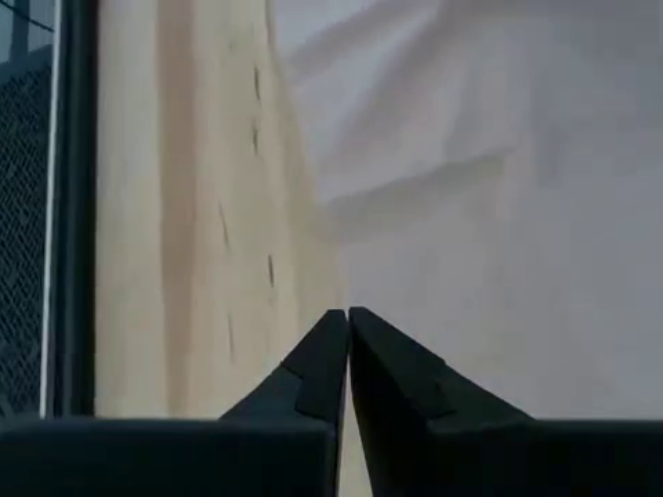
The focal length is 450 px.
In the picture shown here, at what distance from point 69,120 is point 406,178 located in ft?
0.808

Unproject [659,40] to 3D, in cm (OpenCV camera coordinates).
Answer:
(18.3, -11.6, 25.9)

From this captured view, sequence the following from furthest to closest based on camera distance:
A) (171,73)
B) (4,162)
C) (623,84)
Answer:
1. (4,162)
2. (171,73)
3. (623,84)

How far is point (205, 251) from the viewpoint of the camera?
285 mm

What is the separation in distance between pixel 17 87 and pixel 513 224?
2.405 ft

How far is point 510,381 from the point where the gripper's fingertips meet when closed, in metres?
0.160

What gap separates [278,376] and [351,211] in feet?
0.682

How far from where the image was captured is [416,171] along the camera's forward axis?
270mm

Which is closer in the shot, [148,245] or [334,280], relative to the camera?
[334,280]

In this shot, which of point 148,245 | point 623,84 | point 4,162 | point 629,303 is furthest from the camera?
point 4,162

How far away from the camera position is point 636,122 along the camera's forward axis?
25.1 cm

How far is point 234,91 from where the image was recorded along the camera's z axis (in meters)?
0.308

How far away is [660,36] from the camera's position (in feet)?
0.851

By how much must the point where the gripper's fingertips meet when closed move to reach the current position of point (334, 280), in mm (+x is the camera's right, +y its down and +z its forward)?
(-3, -1, 155)

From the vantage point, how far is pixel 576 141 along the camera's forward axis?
255 mm

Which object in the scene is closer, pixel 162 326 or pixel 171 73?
pixel 162 326

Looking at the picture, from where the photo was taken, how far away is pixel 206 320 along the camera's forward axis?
0.275 meters

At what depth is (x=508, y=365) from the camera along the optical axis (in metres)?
0.236

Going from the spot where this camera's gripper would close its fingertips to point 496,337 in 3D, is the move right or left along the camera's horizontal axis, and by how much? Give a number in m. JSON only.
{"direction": "right", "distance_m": 0.083}

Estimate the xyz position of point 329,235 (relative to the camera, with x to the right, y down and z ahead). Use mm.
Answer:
(-2, -8, 271)

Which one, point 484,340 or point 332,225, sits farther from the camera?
point 332,225

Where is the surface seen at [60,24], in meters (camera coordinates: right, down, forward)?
(-0.213, -0.176, 0.338)

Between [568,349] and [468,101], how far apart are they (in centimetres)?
15.1

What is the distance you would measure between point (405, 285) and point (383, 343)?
175 mm

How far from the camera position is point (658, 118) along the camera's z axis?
25.0cm

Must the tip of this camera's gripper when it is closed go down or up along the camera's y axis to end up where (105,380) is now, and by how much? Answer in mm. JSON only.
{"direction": "down", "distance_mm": 65}

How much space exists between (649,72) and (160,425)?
1.026 ft
